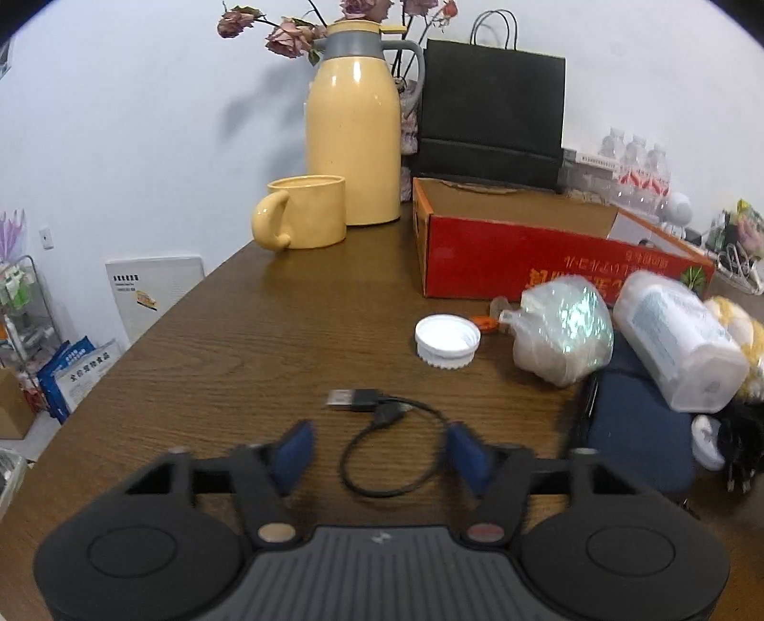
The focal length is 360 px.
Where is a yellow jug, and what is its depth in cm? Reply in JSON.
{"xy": [354, 144], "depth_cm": 41.3}
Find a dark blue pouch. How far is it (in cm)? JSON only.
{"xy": [640, 440], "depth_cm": 13.1}
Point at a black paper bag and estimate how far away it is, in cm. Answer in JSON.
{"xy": [492, 110], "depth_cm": 49.5}
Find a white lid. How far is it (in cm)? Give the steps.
Location: (447, 340)
Opposite edges: (414, 336), (478, 347)
Span in the image = sqrt((478 - 414)^2 + (347 - 336)^2) = 65 px
Real span: about 4.0 cm
Depth = focal length * real span / span in the image = 360 * 4.0 / 65 = 22.2 cm
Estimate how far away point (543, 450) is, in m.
0.163
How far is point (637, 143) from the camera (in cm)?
52.4
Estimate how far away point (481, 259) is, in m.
0.269
